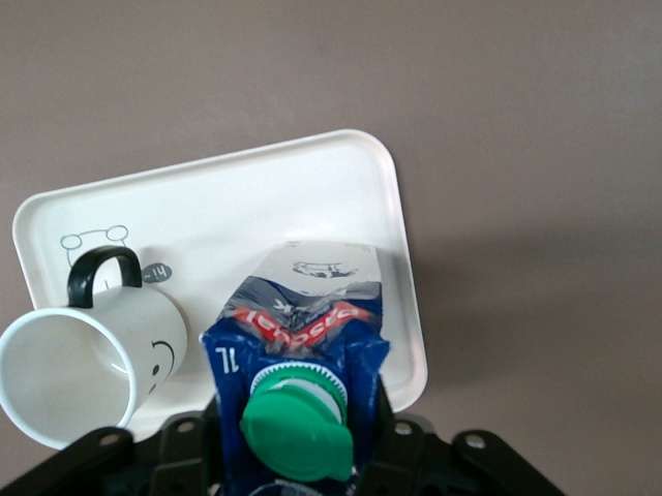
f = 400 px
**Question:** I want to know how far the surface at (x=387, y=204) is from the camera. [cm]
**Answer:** 29.8 cm, roughly.

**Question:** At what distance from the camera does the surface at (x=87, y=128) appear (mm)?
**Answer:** Approximately 317 mm.

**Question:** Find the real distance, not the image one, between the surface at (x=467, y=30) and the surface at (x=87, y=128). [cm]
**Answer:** 29.9 cm

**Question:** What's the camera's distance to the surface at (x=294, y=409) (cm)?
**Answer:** It's 10.6 cm away.

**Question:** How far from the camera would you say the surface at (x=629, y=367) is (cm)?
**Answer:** It's 30.7 cm away.

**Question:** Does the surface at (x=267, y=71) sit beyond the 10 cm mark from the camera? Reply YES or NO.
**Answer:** YES

